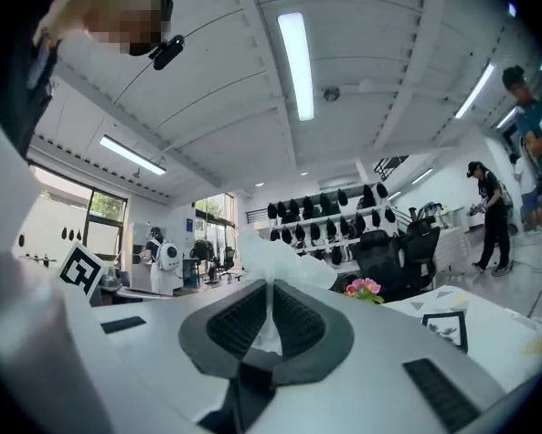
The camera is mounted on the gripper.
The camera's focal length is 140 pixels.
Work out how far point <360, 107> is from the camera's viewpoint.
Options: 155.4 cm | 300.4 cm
155.4 cm
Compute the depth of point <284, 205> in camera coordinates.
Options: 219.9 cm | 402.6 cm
219.9 cm
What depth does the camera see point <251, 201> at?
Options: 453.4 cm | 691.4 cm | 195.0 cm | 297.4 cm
691.4 cm
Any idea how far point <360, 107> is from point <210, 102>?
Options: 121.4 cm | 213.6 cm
213.6 cm
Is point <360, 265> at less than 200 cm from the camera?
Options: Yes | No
Yes
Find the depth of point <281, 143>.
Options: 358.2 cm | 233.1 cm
233.1 cm
